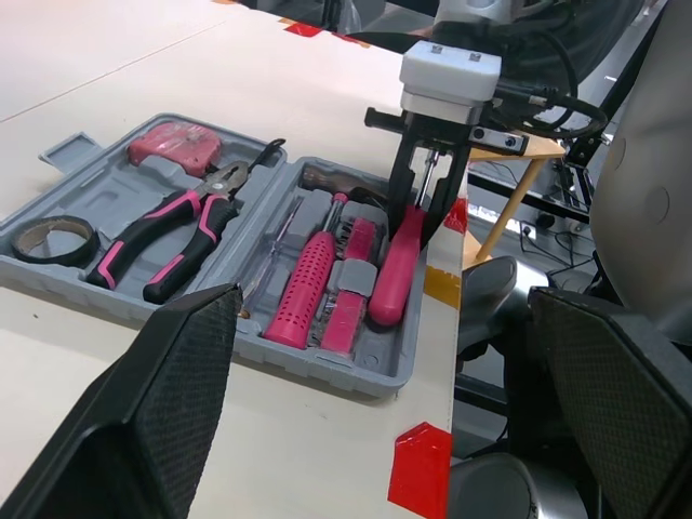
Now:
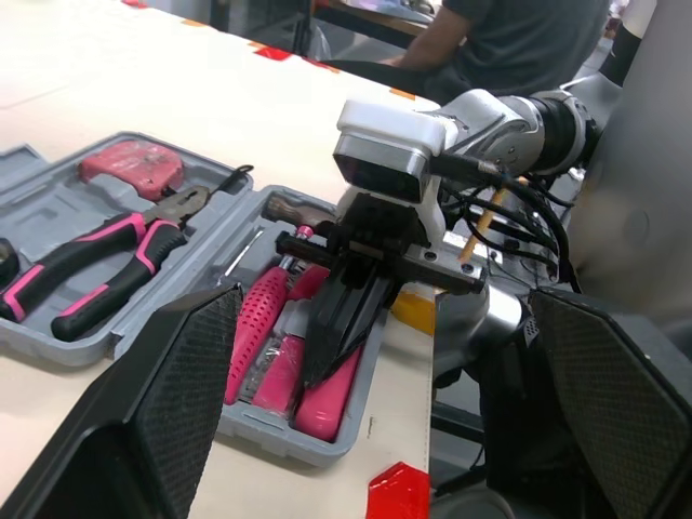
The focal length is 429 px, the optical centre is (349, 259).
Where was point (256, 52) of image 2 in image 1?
[287, 29]
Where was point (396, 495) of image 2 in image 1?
[420, 451]
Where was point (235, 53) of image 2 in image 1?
[267, 31]
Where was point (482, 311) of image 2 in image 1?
[509, 287]
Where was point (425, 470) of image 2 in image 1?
[448, 431]
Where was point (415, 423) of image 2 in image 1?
[442, 385]
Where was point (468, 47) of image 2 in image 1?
hidden
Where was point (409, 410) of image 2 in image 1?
[434, 375]
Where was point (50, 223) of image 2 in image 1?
[113, 204]
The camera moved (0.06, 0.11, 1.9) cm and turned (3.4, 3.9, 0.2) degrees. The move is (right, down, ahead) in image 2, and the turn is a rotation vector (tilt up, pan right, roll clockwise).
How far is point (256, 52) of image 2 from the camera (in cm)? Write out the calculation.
Same point in image 1: (287, 29)
Lens distortion: small
Corrected for the turn = (287, 29) rotated by (-3.4, -3.9, -0.2) degrees = (258, 59)
Shift in y = 59 - 52 = 7 px, too small to triangulate
Estimated depth ≈ 67.3 cm
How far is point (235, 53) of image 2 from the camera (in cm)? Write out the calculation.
Same point in image 1: (267, 31)
Lens distortion: small
Corrected for the turn = (267, 31) rotated by (-3.4, -3.9, -0.2) degrees = (238, 60)
Shift in y = 60 - 53 = 7 px, too small to triangulate
Estimated depth ≈ 64.1 cm
